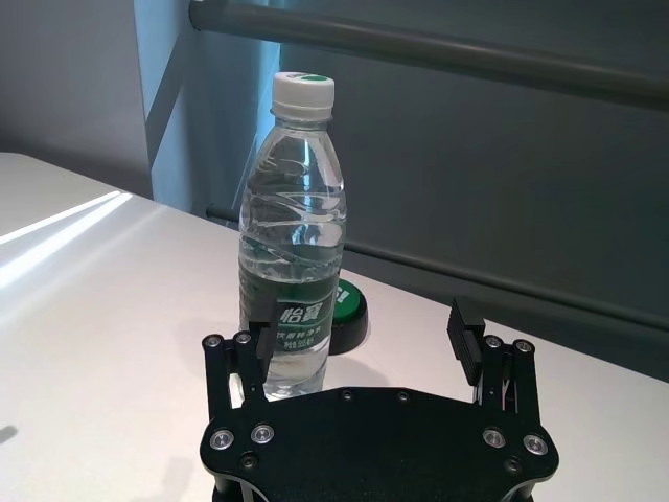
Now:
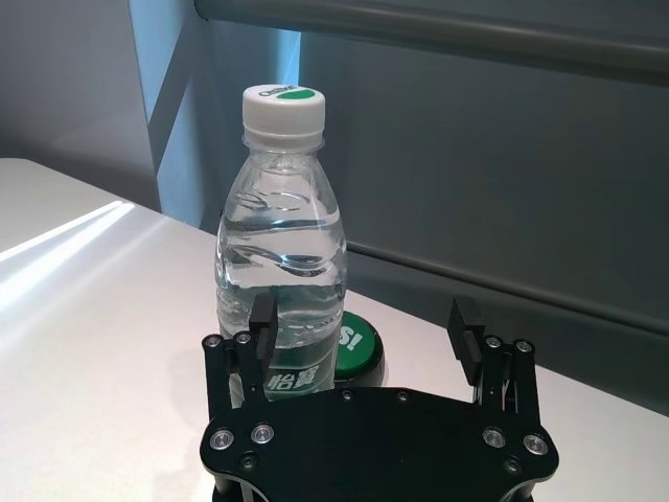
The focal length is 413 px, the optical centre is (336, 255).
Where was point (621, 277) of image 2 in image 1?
[571, 270]
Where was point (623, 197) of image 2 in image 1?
[570, 198]
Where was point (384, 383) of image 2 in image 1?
[365, 338]
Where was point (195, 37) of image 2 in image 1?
[189, 44]
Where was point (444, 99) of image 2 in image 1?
[414, 109]
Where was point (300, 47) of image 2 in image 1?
[282, 58]
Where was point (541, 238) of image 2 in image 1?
[502, 236]
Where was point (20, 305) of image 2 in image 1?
[36, 276]
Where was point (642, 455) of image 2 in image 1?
[574, 390]
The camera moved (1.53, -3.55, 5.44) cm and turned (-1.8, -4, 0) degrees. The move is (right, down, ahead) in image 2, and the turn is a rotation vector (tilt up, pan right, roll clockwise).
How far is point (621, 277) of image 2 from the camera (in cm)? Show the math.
In image 1: (571, 270)
Lens distortion: small
Without the rotation = (571, 270) rotated by (1.8, 4, 0) degrees = (611, 257)
Shift in y = 257 − 277 = -20 px
Pixels from centre = 257 − 255 = 2 px
Depth = (focal length × move down − pixels from centre × move ahead) ÷ shift = (413 × (-3.55) − 2 × 5.44) ÷ (-20) = (-1466.15 − 10.88) ÷ (-20) = -1477.03 ÷ (-20) = 73.9 cm
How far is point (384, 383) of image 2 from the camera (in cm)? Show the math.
In image 1: (365, 338)
Lens distortion: small
Without the rotation = (365, 338) rotated by (1.8, 4, 0) degrees = (394, 325)
Shift in y = 325 − 383 = -58 px
Pixels from centre = 325 − 255 = 70 px
Depth = (focal length × move down − pixels from centre × move ahead) ÷ shift = (413 × (-3.55) − 70 × 5.44) ÷ (-58) = (-1466.15 − 380.8) ÷ (-58) = -1846.95 ÷ (-58) = 31.8 cm
